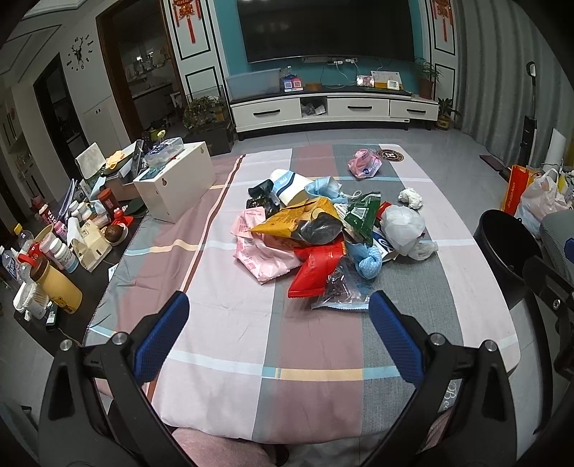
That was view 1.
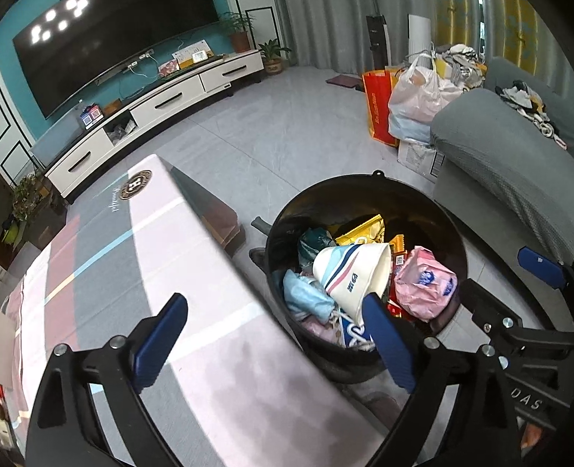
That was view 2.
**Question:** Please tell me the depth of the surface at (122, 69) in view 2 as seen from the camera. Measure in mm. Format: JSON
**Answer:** {"answer_mm": 1099}

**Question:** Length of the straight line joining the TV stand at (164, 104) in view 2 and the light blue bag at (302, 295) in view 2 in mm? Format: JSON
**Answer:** {"answer_mm": 1790}

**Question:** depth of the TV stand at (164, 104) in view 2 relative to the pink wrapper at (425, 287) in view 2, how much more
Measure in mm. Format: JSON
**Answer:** {"answer_mm": 1160}

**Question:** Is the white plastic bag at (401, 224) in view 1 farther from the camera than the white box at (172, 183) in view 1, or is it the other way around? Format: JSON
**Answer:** {"answer": "white box"}

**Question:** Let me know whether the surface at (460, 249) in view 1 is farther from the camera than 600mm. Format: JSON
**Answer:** {"answer": false}

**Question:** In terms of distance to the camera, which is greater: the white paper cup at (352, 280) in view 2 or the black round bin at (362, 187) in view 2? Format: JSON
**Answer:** {"answer": "black round bin"}

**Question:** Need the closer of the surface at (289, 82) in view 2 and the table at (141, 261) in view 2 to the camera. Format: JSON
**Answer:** {"answer": "table at (141, 261) in view 2"}

